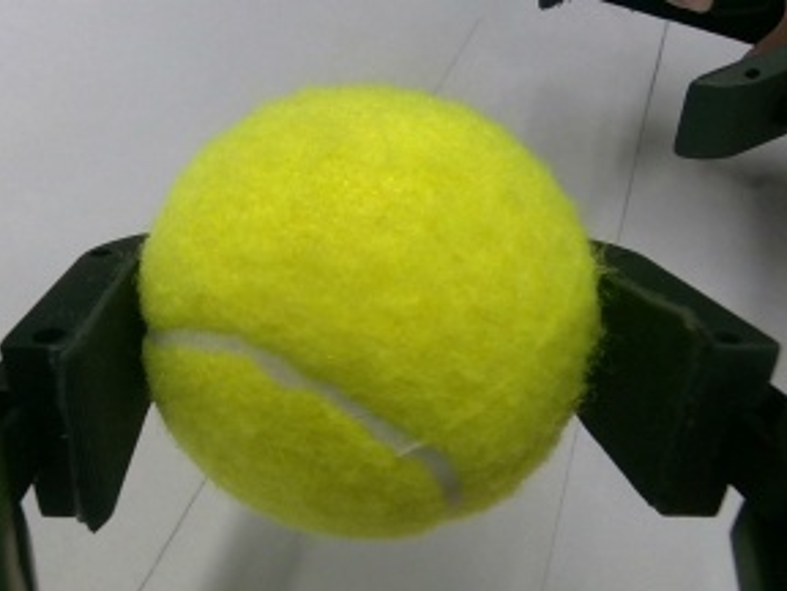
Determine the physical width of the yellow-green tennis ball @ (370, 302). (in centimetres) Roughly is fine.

about 5 centimetres

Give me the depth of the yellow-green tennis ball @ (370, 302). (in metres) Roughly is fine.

about 0.05 metres

